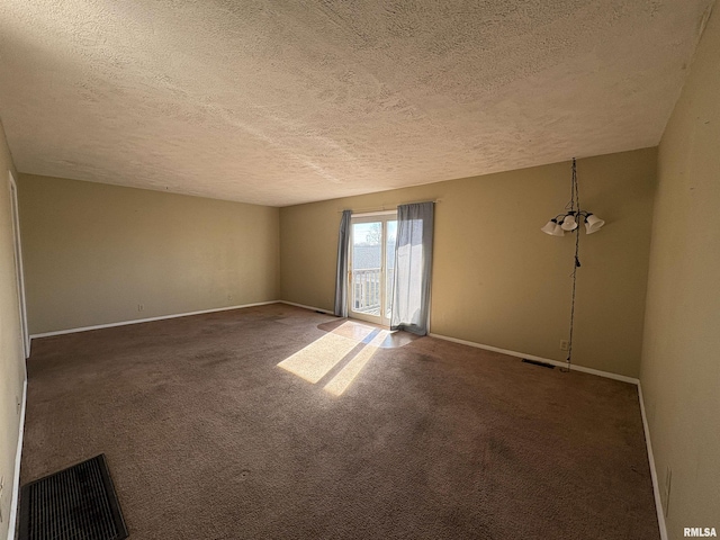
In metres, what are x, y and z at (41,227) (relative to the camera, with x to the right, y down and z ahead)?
(-4.62, -0.61, 4.04)

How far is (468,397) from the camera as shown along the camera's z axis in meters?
2.57

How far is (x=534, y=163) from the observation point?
3285 mm

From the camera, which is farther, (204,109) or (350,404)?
(350,404)

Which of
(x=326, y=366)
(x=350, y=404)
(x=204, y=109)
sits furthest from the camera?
(x=326, y=366)

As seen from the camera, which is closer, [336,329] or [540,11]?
[540,11]

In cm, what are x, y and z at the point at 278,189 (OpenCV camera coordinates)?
(-141, -139, 484)

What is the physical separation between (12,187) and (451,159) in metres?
4.92

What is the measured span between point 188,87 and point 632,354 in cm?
452

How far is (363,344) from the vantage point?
4012 mm

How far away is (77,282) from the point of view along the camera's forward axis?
437 centimetres

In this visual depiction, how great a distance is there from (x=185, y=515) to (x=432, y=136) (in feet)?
10.1

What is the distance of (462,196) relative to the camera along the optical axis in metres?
3.98

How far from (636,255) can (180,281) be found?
22.5 feet

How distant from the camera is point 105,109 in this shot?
2.08 m

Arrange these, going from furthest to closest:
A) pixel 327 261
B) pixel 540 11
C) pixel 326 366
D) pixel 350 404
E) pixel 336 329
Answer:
pixel 327 261
pixel 336 329
pixel 326 366
pixel 350 404
pixel 540 11

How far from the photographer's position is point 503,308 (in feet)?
12.0

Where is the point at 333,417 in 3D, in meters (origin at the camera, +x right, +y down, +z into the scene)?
(-0.21, 1.18, 2.23)

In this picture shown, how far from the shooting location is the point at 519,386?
2.78 metres

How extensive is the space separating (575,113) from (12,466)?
13.7 feet

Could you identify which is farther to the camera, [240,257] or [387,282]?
[240,257]

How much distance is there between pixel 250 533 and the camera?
1311mm

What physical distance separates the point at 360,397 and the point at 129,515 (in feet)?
5.36
